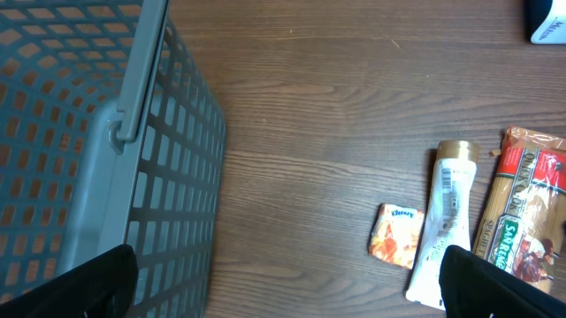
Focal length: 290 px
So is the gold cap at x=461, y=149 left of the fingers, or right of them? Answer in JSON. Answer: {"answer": "right"}
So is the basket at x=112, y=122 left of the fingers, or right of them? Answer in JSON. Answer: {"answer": "left"}
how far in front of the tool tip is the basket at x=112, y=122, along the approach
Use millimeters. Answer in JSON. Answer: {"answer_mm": 338}
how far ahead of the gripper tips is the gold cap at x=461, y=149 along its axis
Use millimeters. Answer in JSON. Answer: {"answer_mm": 259}
